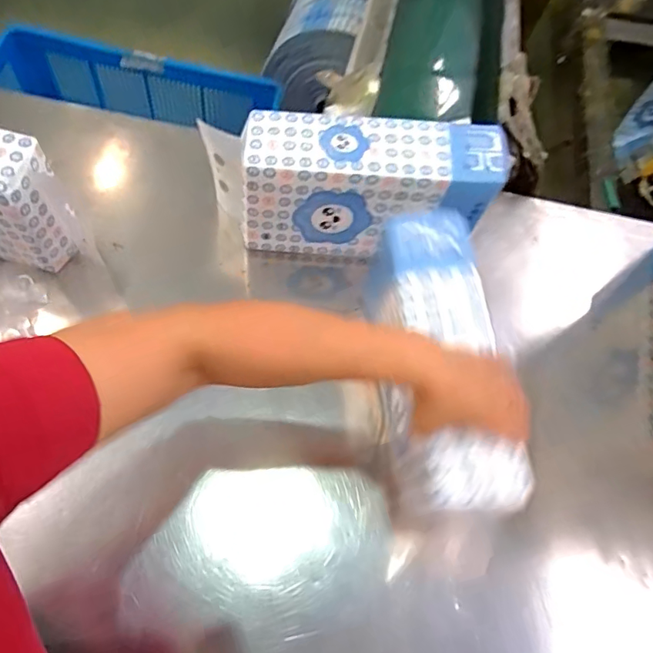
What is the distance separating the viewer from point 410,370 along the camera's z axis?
396 millimetres

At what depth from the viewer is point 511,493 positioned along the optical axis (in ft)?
1.442

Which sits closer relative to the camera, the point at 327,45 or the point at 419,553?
the point at 419,553

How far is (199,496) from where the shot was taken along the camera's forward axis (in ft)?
1.810

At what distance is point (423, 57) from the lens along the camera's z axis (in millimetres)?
1204

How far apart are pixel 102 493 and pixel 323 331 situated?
366 millimetres

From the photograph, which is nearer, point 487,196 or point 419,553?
point 419,553

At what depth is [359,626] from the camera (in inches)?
19.90

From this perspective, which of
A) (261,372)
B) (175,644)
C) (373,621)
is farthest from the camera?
(373,621)

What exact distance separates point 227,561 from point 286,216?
451 mm

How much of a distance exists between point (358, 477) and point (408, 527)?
0.279 feet

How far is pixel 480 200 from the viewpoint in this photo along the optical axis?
651 mm

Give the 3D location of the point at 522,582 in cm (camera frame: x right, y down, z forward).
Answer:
(22.6, 30.0, 54.6)

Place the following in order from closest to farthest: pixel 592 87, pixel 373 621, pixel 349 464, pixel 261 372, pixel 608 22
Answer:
pixel 261 372 → pixel 373 621 → pixel 349 464 → pixel 592 87 → pixel 608 22

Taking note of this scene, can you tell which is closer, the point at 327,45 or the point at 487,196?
the point at 487,196

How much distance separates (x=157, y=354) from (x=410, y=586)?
0.418 m

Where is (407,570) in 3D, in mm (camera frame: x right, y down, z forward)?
(97, 295, 547)

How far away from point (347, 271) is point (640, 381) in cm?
44.1

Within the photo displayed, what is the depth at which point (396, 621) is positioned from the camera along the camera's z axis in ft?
1.684

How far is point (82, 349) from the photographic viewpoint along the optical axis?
292 mm

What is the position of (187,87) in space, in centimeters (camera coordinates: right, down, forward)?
(-39.4, -64.3, 138.7)

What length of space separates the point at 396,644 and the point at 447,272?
0.417 m

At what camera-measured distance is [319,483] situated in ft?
1.936
